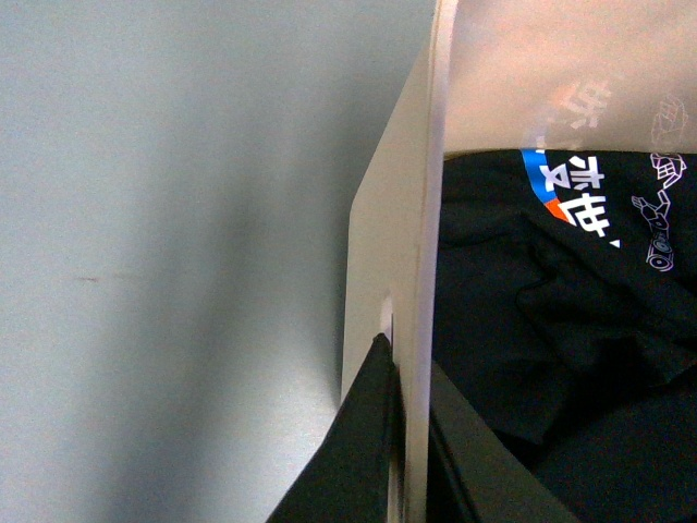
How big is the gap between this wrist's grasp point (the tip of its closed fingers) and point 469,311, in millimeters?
169

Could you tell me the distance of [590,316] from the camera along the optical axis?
25.8cm

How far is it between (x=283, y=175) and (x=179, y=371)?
0.153 meters

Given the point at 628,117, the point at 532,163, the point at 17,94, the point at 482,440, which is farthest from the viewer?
the point at 17,94

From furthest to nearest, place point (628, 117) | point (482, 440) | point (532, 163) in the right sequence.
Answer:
point (532, 163) > point (628, 117) > point (482, 440)

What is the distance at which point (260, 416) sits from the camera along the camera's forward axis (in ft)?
0.968

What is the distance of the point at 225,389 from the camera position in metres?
0.295

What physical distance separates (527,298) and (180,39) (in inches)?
11.78

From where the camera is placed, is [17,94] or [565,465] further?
[17,94]

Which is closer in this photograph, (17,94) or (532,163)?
(532,163)

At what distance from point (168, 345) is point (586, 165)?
0.291m

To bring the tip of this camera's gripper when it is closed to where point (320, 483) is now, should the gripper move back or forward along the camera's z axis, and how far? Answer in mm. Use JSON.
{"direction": "back", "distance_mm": 42}

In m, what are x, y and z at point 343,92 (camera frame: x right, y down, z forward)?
(-0.003, -0.131, 0.325)

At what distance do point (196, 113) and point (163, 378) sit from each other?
0.613 ft

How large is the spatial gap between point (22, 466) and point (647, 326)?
0.397 m

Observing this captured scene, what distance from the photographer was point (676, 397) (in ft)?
0.783

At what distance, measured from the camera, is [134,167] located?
11.94 inches

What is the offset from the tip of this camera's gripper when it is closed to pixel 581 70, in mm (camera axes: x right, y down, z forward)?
(86, -102, 74)

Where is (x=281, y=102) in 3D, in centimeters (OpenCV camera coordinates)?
(-4.9, -12.1, 31.9)

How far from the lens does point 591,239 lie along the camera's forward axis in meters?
0.258

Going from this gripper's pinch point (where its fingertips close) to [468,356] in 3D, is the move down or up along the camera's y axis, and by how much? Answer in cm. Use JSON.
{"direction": "down", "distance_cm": 3.1}

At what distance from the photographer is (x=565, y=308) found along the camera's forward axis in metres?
0.258

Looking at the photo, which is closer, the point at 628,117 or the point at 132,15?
the point at 628,117

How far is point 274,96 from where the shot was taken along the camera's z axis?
0.318m

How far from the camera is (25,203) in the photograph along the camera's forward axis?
0.293m

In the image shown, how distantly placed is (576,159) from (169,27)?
0.294m

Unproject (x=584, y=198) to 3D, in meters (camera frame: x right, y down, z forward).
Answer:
(0.142, -0.041, 0.260)
